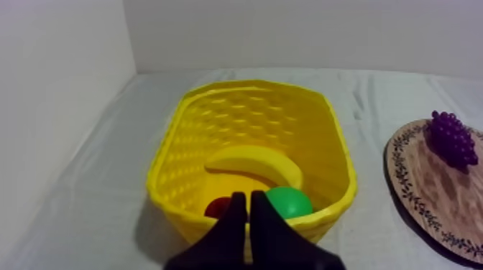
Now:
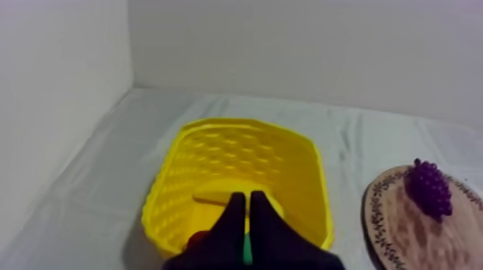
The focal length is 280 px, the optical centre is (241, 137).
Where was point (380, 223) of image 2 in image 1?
[405, 177]
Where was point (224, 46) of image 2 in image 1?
[223, 20]
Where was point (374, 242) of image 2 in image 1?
[402, 196]
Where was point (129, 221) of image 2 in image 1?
[140, 201]
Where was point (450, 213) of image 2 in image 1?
[476, 162]
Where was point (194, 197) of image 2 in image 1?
[206, 167]
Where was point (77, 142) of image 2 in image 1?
[83, 132]
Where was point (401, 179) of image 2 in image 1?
[420, 132]
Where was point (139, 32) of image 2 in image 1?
[136, 19]
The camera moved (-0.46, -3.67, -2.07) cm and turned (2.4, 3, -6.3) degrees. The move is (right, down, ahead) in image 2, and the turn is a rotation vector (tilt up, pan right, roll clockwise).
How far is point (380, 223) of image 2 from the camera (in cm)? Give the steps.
Match in image 1: (405, 177)
Lens distortion: too large to triangulate
Depth by eye ~ 38.5 cm
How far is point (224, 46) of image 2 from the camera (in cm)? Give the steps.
Match in image 1: (223, 20)
Lens distortion: too large to triangulate
Depth by eye ~ 67.9 cm
